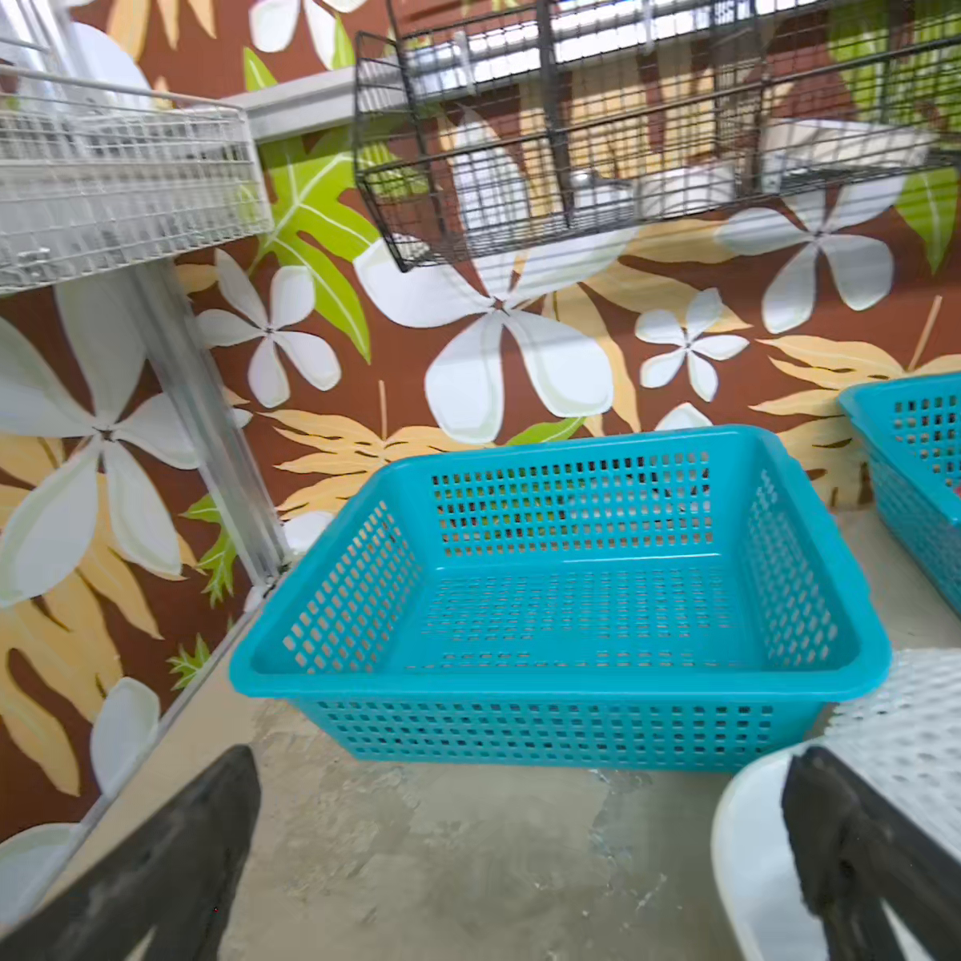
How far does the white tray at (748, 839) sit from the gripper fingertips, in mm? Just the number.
201
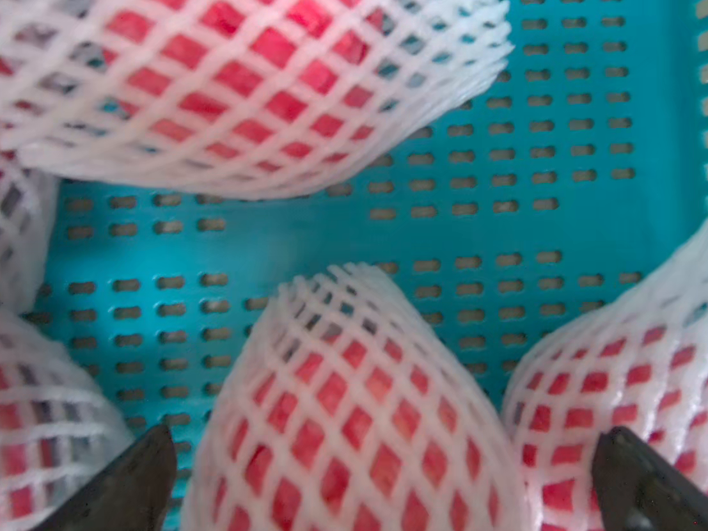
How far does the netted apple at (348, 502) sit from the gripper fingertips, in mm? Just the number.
18
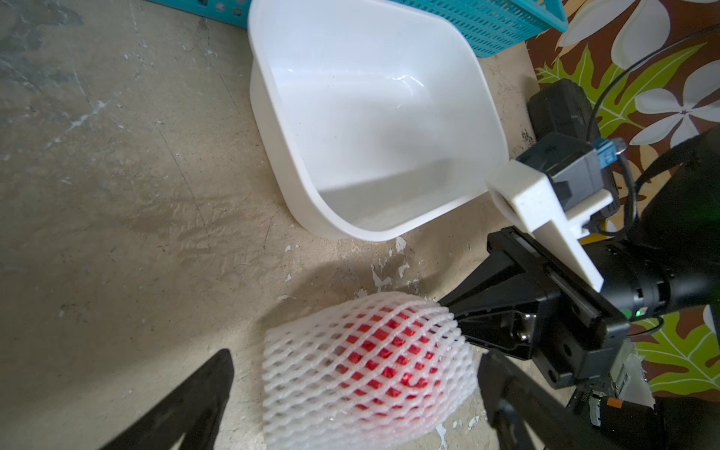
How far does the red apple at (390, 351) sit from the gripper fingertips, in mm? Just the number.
55
